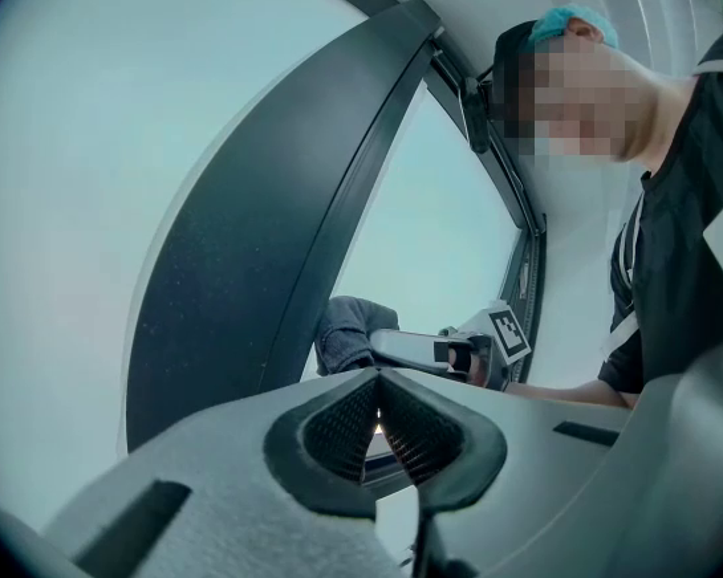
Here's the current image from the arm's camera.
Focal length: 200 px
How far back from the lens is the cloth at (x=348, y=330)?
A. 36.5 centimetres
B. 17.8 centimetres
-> B. 17.8 centimetres
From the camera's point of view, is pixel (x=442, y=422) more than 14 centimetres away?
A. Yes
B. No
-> B. No
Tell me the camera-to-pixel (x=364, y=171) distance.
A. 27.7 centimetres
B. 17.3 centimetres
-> B. 17.3 centimetres
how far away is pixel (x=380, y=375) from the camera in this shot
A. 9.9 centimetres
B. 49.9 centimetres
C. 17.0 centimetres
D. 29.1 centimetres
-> A. 9.9 centimetres
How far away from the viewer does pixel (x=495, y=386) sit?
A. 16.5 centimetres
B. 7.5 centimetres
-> A. 16.5 centimetres
